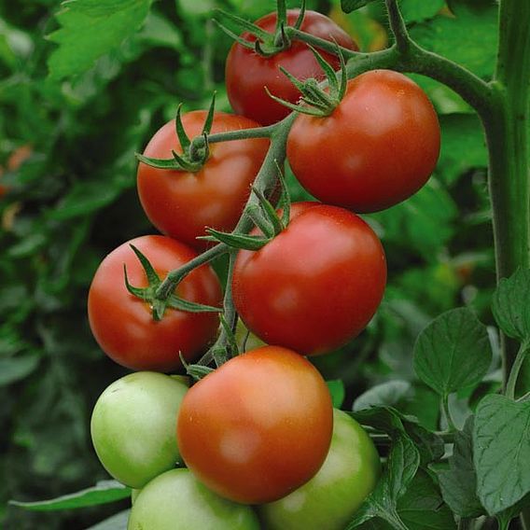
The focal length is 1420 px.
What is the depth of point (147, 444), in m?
0.63
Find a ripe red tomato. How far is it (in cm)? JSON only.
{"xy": [258, 425], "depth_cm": 58.7}
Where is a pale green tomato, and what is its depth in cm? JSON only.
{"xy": [138, 426], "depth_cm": 63.3}
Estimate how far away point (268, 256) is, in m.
0.61
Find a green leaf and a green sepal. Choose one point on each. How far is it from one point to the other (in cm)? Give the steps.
Green leaf: at (80, 497), depth ~ 75.1 cm
Green sepal: at (239, 240), depth ~ 59.8 cm
Offset across the image ~ 15.9 cm
Depth offset = 75.1 - 59.8 = 15.3 cm
Straight-line distance = sqrt(offset across the image**2 + depth offset**2) = sqrt(15.9**2 + 15.3**2) = 22.1 cm
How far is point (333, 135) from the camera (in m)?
0.62
